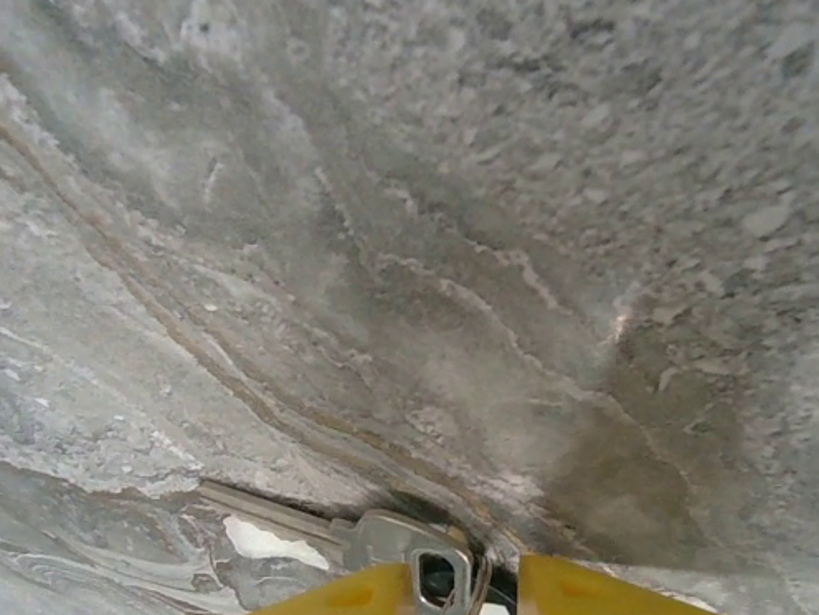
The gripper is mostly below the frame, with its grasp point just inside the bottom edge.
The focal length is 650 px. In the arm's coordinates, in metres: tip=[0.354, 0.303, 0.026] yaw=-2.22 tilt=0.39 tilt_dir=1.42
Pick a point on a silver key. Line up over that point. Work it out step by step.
Silver key: pixel (377, 531)
Where the gripper would land: (485, 542)
Error right in the image ≈ -0.017 m
Error up in the image ≈ 0.000 m
Image right, in the arm's axes = (cos(yaw), sin(yaw)) = (cos(-2.22), sin(-2.22)) = (-0.605, -0.797)
Image up, in the arm's axes = (-sin(yaw), cos(yaw)) = (0.797, -0.605)
Move = error right × image right + error up × image up = -0.017 × (-0.605, -0.797) + 0.000 × (0.797, -0.605) = (0.010, 0.014) m
Goal = tip + move = (0.354, 0.303) + (0.010, 0.014) = (0.364, 0.317) m
Length of the move = √(0.010² + 0.014²) = 0.017 m
Lined up already (within 0.02 m)? 0.017 < 0.02, so yes
